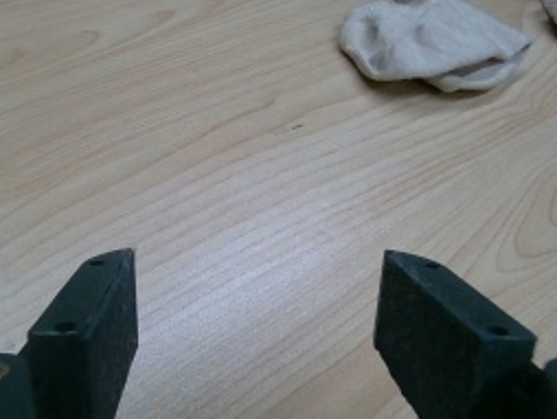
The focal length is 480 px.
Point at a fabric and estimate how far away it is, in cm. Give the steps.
Pixel: (415, 36)
Edges: (340, 43), (527, 43)
Apparent span = 527 - 340 = 187 px
True span ~ 10.6 cm
Distance = focal length * true span / apparent span = 480 * 10.6 / 187 = 27.2 cm
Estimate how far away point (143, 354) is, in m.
0.156
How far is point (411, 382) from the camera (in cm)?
9.0
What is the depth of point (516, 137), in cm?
24.6
